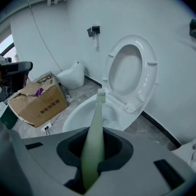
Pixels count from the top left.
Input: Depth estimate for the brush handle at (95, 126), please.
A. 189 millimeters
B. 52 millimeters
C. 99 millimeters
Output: C. 99 millimeters
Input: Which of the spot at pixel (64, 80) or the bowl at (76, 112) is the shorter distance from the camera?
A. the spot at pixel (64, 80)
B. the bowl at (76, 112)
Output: B. the bowl at (76, 112)
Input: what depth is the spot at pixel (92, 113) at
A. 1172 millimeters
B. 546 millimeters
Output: B. 546 millimeters
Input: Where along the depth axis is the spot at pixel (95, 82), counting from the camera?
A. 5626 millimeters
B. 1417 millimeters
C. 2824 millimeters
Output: B. 1417 millimeters
